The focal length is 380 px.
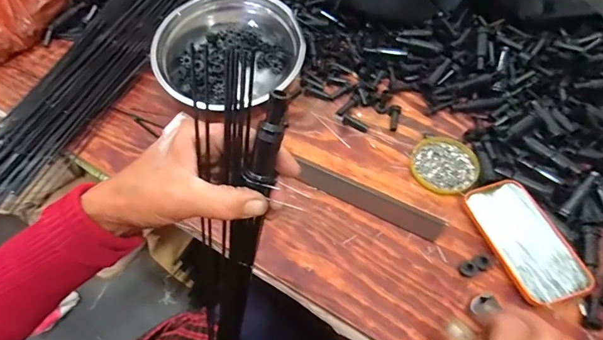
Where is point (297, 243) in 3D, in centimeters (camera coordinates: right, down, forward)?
(-0.5, 9.0, 47.1)

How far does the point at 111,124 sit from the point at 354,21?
43.4 cm

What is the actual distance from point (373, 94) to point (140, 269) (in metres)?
0.998

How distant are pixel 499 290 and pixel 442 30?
1.367 feet

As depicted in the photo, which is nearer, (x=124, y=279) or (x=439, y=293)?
(x=439, y=293)

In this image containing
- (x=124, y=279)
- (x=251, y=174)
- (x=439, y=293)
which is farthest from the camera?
(x=124, y=279)

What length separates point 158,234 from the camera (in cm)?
113.8

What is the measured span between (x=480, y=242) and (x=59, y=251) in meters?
0.449

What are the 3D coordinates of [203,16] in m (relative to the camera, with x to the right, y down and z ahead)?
(-0.160, -0.247, 0.617)

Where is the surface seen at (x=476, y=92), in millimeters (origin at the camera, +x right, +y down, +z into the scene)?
(263, -116, 610)

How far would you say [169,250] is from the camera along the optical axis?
3.921 ft

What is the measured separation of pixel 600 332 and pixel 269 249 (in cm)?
36.5

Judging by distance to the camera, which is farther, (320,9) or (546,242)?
(320,9)

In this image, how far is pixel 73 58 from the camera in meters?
0.590

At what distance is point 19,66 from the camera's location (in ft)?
2.074

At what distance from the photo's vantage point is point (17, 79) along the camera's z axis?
2.078ft

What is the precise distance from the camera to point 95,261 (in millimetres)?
287

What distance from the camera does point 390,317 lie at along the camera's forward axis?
429 millimetres

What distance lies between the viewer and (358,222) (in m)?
0.488

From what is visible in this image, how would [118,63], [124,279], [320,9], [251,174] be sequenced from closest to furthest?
[251,174]
[118,63]
[320,9]
[124,279]

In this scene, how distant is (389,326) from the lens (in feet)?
1.387

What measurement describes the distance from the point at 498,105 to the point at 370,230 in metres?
0.277

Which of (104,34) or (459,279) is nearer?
(459,279)
